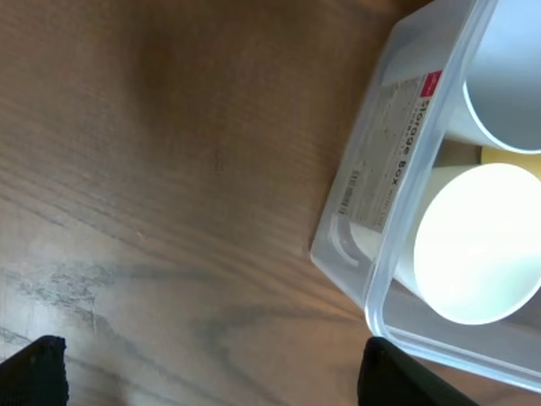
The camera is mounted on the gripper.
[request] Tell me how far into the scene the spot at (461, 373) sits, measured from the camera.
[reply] 34.7cm
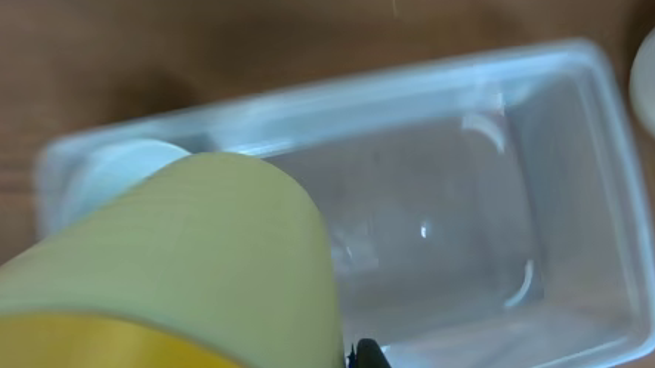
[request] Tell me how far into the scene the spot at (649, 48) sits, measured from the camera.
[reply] 35.8cm
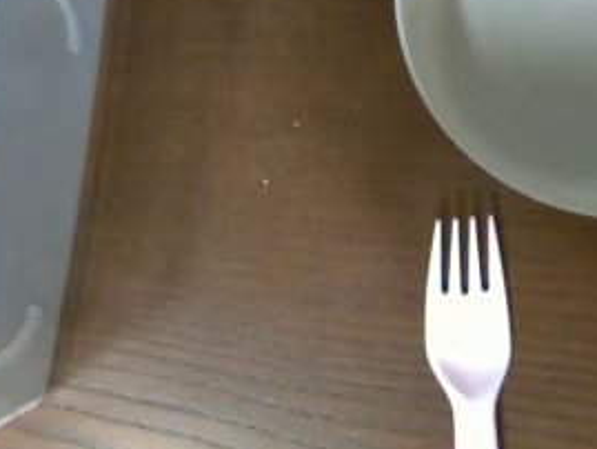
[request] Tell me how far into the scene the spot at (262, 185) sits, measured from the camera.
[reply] 24.0cm
